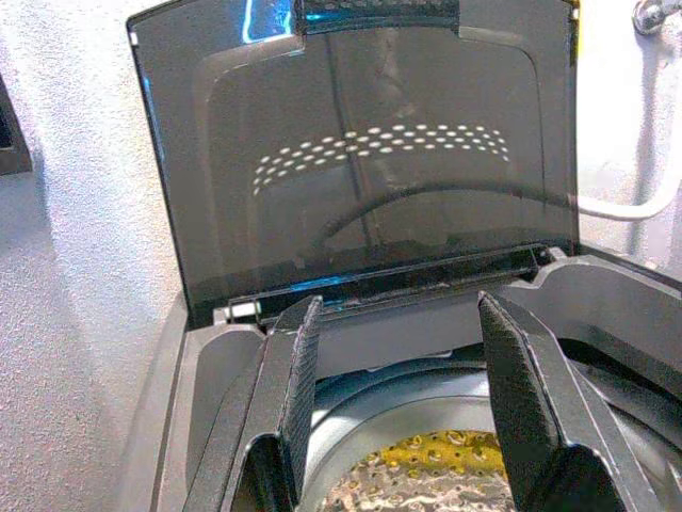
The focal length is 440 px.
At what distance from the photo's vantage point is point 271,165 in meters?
0.399

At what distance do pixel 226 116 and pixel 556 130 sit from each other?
0.343 metres

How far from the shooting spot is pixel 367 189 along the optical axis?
0.431 meters

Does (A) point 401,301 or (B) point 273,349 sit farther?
(A) point 401,301

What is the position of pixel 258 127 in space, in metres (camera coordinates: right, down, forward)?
(-0.076, -0.113, 0.387)

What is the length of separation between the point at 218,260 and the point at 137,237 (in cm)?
17.2

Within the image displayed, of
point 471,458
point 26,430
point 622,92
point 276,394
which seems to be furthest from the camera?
point 622,92

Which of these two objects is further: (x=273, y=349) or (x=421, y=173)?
(x=421, y=173)

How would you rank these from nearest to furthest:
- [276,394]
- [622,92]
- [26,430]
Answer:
[276,394]
[26,430]
[622,92]

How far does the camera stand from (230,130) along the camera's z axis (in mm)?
382

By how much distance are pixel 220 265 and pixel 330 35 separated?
23.0 cm

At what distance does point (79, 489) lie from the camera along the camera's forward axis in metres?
0.454

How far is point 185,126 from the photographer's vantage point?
0.371 metres

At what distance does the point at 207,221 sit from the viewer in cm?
39.3

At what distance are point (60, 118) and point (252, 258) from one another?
0.877 feet

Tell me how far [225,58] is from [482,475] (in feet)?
1.628

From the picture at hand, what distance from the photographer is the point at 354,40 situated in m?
0.388

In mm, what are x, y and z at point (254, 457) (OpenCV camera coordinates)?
(-14, 31, 67)

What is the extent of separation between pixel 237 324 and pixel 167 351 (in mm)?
64

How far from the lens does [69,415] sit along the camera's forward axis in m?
0.454

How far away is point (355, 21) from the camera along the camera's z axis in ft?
1.261

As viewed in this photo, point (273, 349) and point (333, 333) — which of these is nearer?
point (273, 349)

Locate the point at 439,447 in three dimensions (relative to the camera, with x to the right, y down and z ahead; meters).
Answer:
(0.112, 0.227, 0.509)
